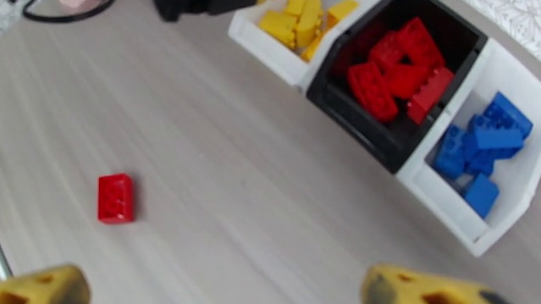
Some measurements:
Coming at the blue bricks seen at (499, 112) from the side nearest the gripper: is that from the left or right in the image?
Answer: left
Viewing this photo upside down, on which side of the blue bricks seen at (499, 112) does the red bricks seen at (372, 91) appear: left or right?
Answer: right
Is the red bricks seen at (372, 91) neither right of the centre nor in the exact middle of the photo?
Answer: no
